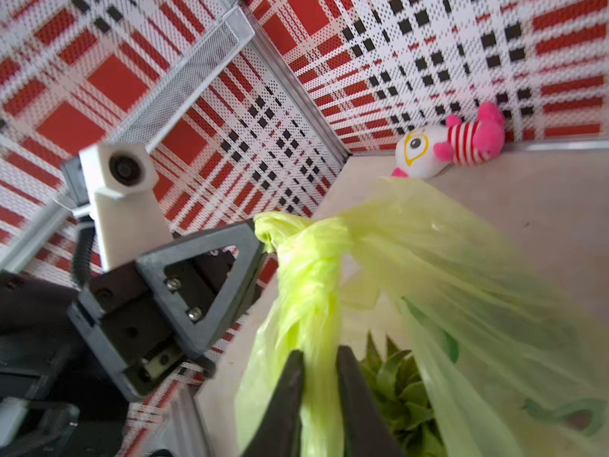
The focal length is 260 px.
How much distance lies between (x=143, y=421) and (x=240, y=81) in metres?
0.80

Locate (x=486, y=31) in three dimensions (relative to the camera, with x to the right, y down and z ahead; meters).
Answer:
(0.267, -0.271, 0.357)

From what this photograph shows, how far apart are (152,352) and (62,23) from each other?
58.6 cm

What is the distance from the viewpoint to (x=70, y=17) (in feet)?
1.49

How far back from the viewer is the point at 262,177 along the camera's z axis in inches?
27.48

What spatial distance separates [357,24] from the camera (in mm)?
457

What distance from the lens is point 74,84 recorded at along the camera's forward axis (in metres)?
0.47

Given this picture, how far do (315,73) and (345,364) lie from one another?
66.4 cm

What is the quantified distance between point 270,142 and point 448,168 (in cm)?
43.9

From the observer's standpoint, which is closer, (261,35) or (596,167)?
(596,167)

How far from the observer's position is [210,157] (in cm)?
61.7

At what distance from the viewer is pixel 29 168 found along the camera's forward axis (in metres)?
0.46

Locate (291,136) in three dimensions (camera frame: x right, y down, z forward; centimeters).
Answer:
(-3.5, -24.2, 72.2)

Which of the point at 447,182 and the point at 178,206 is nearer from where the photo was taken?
the point at 447,182

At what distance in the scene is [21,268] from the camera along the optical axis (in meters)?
0.47

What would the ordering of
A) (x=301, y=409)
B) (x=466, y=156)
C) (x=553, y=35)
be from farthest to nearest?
(x=466, y=156) → (x=553, y=35) → (x=301, y=409)

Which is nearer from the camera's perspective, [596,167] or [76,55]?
[596,167]

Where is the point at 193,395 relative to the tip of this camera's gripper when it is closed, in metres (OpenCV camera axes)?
(-0.277, 0.331, 0.551)

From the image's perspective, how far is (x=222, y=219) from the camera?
660 millimetres

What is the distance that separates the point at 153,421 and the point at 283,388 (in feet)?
2.61

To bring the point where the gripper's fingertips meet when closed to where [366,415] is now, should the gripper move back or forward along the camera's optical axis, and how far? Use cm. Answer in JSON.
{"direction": "back", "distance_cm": 3.2}

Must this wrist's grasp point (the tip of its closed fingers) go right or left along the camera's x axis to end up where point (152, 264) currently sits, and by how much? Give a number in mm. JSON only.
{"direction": "left", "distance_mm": 97}

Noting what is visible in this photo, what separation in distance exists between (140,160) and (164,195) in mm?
440

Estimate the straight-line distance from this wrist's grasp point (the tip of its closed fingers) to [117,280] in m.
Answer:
0.13

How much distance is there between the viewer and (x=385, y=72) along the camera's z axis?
509 mm

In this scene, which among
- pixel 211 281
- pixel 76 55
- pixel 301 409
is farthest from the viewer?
pixel 76 55

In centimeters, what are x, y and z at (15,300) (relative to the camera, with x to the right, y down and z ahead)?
(-17.9, 4.2, 16.9)
